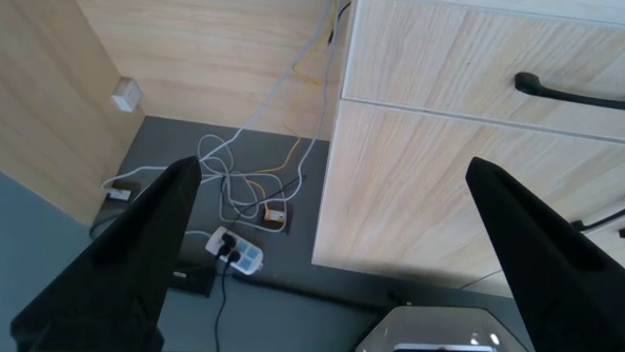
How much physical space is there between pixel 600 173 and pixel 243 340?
2.772ft

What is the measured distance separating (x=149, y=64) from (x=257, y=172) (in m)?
0.437

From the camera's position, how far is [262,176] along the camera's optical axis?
1139 millimetres

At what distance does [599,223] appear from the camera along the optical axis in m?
0.523

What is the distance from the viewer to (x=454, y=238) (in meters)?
0.688

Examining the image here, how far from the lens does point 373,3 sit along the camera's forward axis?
0.953 feet

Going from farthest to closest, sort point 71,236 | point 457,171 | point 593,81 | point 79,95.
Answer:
point 71,236
point 79,95
point 457,171
point 593,81

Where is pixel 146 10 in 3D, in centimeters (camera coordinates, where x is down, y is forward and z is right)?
(-39.6, 85.0, -39.5)

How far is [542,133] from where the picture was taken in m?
0.395

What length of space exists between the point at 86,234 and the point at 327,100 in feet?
2.636

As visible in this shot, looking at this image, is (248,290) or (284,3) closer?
(284,3)

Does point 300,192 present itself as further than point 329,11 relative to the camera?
Yes

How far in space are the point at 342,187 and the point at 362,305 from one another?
54.7cm

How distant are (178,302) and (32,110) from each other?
0.585 meters

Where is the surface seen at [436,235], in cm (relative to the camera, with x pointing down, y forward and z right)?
(11.5, 68.5, 24.1)

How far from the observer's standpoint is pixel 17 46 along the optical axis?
0.754m

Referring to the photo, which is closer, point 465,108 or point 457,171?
point 465,108

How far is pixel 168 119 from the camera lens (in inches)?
47.67

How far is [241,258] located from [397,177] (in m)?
0.627

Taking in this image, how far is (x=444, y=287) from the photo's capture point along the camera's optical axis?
1.021m

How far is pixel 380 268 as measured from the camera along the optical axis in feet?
3.075

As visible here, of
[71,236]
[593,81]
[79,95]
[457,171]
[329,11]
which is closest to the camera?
[593,81]

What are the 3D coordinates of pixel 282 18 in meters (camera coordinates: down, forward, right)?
(-0.363, 0.820, -0.068)
